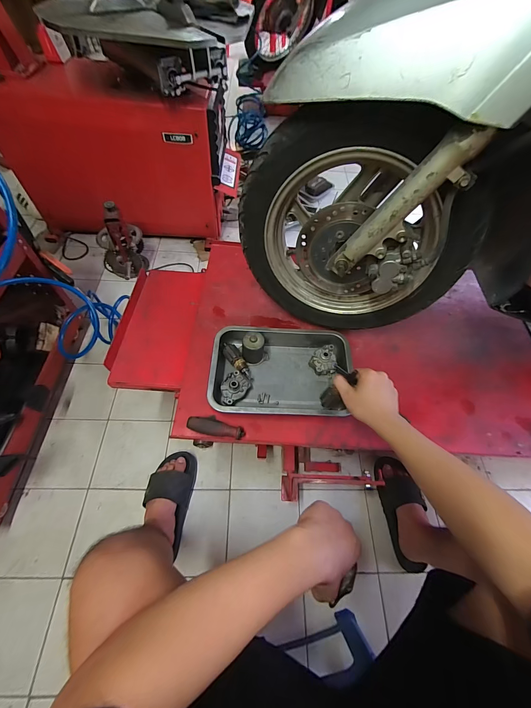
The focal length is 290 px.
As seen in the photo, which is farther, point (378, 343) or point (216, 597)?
point (378, 343)

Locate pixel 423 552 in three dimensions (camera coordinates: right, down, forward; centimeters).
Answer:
(37.4, 47.0, 67.8)

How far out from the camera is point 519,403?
2.149 ft

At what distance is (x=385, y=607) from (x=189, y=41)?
1.522 meters

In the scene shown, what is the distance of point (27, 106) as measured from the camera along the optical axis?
1.054 m

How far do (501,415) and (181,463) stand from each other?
2.665 feet

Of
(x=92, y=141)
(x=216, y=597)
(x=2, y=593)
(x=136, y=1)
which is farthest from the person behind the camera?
(x=92, y=141)

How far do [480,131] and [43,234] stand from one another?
1.668 meters

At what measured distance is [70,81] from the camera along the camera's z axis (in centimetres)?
110.5

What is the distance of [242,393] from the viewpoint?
61.4 cm

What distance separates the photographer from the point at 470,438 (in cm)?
61.3

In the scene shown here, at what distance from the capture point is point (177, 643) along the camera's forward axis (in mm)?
253

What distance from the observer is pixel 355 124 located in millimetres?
416

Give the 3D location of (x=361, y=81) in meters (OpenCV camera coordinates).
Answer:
(0.117, -0.332, 0.349)

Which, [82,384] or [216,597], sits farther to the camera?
[82,384]

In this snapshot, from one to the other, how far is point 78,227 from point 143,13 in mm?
945

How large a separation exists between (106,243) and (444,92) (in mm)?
1135

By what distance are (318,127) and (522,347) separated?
0.732 metres

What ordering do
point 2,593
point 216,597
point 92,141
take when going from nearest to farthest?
point 216,597 → point 2,593 → point 92,141

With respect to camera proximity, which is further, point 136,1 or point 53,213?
point 53,213

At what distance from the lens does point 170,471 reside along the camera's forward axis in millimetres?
797

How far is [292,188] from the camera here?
51.6 centimetres

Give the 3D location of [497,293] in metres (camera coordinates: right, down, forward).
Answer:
(0.441, -0.116, 0.544)
